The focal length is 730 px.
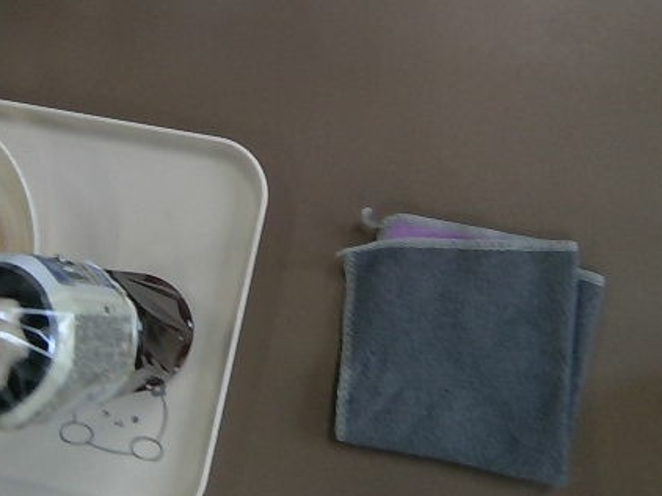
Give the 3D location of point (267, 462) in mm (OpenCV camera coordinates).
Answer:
(-35, 116, 403)

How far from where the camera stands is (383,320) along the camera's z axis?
400 millimetres

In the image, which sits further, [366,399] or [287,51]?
[287,51]

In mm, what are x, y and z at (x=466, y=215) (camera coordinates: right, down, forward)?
(76, -18, 410)

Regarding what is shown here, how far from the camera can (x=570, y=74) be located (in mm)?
414

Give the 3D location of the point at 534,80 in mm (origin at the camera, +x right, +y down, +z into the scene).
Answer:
(117, -96, 415)

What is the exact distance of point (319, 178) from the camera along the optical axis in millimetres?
416

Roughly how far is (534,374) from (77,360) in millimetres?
243

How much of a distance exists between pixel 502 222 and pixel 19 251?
274mm

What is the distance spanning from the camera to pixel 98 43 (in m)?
0.43

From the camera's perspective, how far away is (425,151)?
0.41 meters

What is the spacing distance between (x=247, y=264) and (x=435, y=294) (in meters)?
0.11

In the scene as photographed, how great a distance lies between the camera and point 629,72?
413mm

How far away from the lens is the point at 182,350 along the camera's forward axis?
0.39 metres

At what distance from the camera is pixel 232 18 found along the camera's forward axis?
42.8cm

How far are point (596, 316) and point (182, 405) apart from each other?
0.761 ft

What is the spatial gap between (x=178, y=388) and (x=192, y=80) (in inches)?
7.03

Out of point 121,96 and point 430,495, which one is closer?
point 430,495

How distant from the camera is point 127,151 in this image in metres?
0.42

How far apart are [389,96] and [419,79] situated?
20 millimetres
